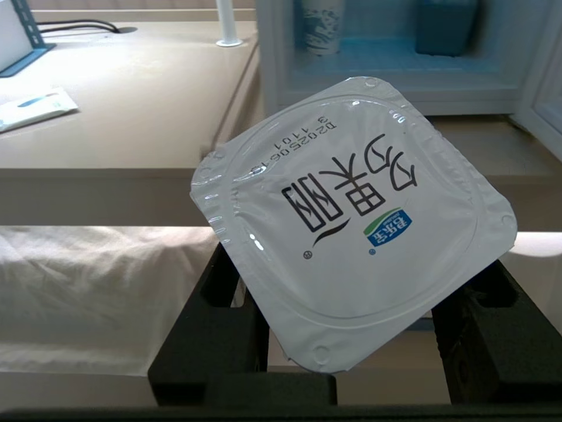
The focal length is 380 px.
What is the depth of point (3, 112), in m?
0.57
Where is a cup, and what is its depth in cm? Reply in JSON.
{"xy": [318, 33], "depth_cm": 57.9}
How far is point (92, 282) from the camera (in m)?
0.77
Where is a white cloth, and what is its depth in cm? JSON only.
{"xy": [63, 296], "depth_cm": 78.5}
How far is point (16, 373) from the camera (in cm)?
80.3
